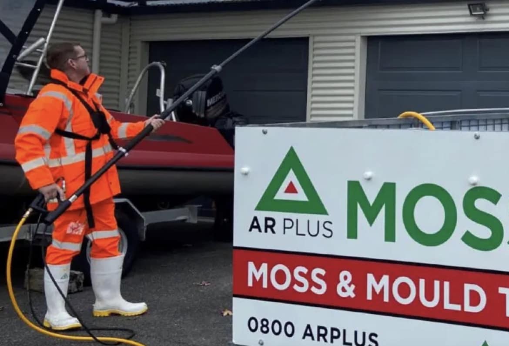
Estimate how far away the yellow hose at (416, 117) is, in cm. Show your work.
Edge pixels: (398, 115), (435, 129)
True size ≈ 14.9 cm
Size in the image = √((435 - 398)² + (129 - 115)²) = 40 px
Focal length ≈ 800 px
Distance from the camera = focal length · true size / size in the image = 800 · 14.9 / 40 = 298.0 cm
